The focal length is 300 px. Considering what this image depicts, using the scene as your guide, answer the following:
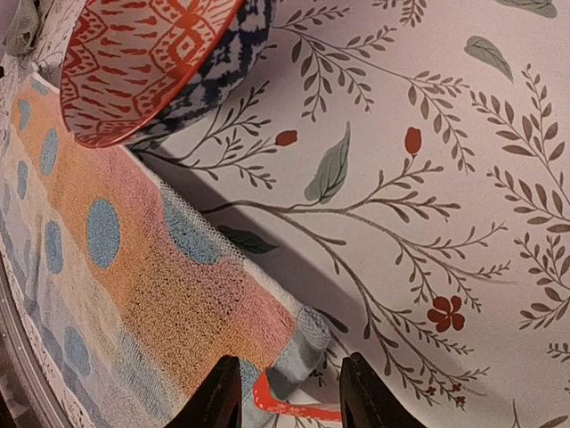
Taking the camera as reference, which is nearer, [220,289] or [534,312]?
[534,312]

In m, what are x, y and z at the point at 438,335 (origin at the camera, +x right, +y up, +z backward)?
(0.056, -0.045, -0.095)

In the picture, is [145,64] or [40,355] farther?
[40,355]

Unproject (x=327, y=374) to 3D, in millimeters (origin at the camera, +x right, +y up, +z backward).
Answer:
(17, -67, -112)

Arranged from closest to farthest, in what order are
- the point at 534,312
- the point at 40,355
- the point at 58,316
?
the point at 534,312
the point at 58,316
the point at 40,355

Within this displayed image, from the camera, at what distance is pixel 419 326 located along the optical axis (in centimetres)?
9.8

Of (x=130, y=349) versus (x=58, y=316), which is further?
(x=58, y=316)

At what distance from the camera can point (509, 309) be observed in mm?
84

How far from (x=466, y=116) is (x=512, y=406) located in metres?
0.114

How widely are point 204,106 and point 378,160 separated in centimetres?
6.4

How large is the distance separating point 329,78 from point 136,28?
0.111 metres

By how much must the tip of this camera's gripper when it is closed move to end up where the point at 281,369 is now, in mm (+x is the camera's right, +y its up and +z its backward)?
(-3, -12, -19)

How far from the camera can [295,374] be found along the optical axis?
0.110 meters

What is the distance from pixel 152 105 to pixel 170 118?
6.0 centimetres

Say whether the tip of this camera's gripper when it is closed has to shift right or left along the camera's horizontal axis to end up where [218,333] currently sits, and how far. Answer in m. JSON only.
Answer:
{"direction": "left", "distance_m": 0.033}

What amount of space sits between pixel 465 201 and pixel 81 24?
0.635 feet

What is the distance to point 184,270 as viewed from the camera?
14.2cm

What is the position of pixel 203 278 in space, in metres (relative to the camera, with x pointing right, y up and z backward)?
(-0.039, -0.031, -0.138)

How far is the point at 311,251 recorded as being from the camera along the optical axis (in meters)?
0.116

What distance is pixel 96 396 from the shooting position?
0.634ft

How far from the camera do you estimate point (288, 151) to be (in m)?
0.121

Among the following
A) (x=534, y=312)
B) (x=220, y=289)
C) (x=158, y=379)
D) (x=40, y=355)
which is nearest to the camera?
(x=534, y=312)

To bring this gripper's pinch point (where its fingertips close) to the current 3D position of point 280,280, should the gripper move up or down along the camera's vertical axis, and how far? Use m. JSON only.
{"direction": "up", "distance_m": 0.025}

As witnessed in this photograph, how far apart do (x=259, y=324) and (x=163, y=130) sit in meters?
0.086

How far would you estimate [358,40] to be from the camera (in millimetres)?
108

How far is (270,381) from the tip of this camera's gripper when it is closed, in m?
0.027

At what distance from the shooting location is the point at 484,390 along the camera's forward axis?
0.280 feet
